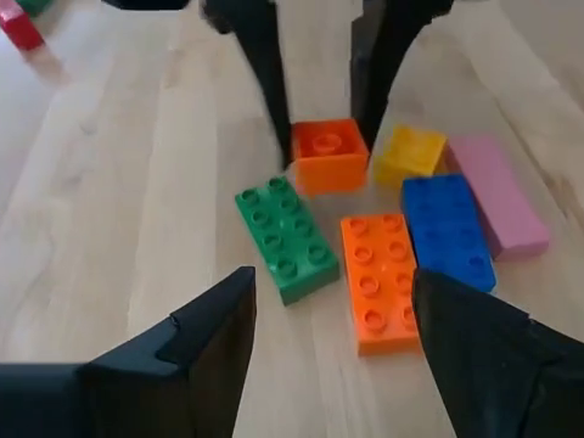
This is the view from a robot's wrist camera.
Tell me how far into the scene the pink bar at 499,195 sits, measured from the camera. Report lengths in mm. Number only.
201
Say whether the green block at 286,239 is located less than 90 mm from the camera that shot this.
nope
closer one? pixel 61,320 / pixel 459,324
pixel 459,324
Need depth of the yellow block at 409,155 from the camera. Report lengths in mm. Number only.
217
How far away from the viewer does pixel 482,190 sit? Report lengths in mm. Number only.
204
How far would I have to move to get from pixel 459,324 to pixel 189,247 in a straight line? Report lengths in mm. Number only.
172
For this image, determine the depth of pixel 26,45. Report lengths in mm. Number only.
374
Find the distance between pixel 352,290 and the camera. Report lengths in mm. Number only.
175
